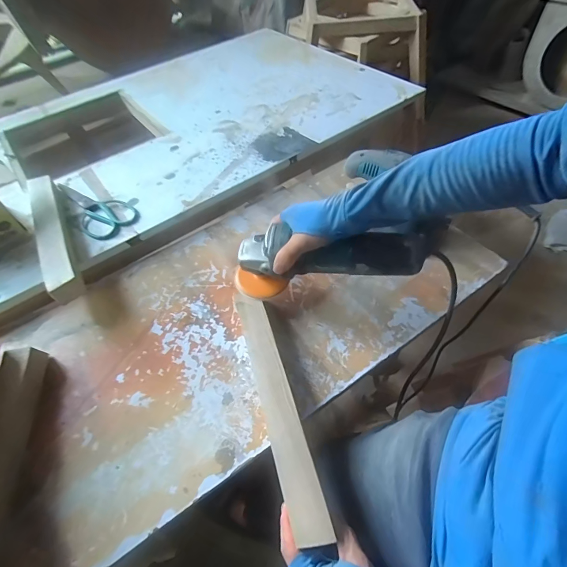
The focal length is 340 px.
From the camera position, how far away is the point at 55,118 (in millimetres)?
1045

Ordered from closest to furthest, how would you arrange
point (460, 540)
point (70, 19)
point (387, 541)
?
point (460, 540) → point (387, 541) → point (70, 19)

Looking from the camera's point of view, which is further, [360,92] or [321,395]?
[360,92]

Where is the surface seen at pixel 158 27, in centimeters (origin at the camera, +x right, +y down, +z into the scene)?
(-67.5, -138.7, 183.1)

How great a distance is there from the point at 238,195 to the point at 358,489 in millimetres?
585

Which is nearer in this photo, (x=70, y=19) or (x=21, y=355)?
(x=21, y=355)

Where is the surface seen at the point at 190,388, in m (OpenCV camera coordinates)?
(-0.141, 0.159, 0.514)

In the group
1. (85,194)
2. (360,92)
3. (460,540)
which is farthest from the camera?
(360,92)

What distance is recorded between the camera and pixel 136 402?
19.88 inches

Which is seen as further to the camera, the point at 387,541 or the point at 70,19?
the point at 70,19

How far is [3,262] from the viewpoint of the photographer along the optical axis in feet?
2.11

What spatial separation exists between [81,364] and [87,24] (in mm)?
2007

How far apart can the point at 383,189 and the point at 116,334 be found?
0.48 meters

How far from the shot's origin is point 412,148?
5.570 feet

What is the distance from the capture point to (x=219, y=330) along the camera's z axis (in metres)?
0.57

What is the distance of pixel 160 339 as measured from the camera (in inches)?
22.33

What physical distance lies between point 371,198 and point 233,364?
1.049 feet

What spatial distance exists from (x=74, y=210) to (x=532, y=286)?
169.4 cm

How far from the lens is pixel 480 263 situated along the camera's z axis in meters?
0.62

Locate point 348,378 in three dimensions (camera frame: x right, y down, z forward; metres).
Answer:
(0.097, 0.143, 0.507)

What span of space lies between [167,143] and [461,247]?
0.73 metres

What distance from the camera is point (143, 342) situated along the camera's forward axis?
0.56 m

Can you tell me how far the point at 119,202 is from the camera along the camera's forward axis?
0.72 m
